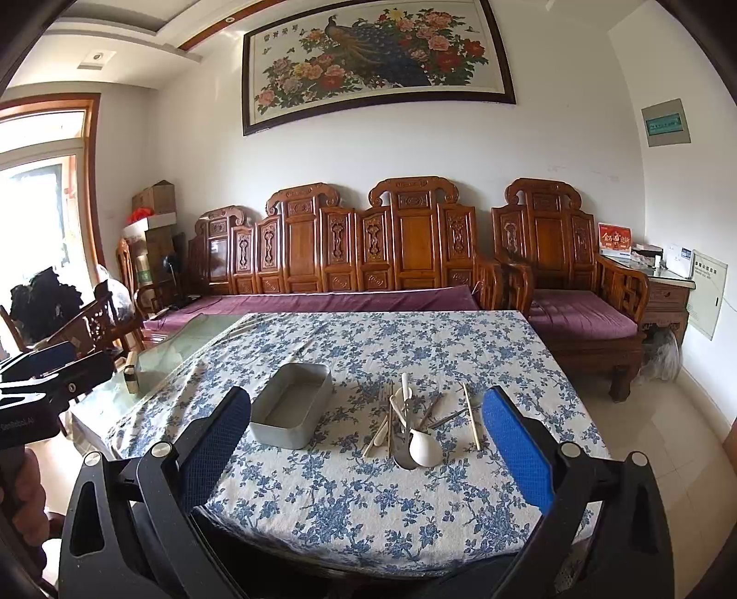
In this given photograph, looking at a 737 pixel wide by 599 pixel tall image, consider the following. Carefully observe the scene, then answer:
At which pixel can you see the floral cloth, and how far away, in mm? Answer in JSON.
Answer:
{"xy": [369, 502], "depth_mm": 342}

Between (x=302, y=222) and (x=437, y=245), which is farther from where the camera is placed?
(x=302, y=222)

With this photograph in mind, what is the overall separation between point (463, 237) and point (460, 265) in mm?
165

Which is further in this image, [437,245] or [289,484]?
[437,245]

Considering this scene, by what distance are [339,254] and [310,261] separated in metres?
0.194

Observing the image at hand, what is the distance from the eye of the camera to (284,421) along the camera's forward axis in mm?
522

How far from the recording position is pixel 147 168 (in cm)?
185.2

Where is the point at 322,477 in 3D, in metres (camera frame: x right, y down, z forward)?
(-0.071, 0.263, 0.393)

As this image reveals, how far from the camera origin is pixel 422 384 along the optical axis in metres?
0.607

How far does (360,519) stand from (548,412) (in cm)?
40.1

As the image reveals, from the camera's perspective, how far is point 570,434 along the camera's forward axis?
0.384 m

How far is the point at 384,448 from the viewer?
0.445 meters

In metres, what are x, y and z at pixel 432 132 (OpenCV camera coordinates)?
(0.389, -1.052, 1.407)

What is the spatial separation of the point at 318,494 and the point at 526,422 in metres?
0.387

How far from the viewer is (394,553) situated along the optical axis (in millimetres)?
263

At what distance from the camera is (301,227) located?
1.710 meters

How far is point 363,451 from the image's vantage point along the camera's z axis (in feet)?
1.452

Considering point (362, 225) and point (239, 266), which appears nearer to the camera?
point (362, 225)

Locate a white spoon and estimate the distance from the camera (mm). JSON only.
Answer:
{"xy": [424, 449], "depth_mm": 405}
